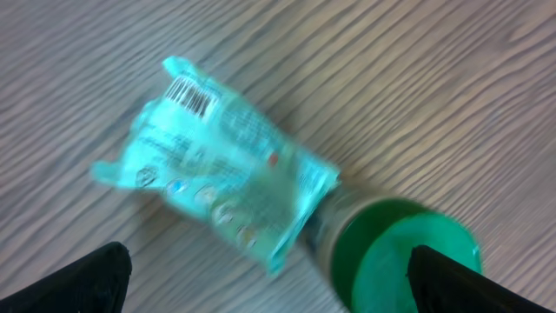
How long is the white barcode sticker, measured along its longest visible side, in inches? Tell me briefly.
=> About 0.9 inches.
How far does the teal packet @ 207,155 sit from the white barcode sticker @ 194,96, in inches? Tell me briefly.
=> It's about 1.2 inches.
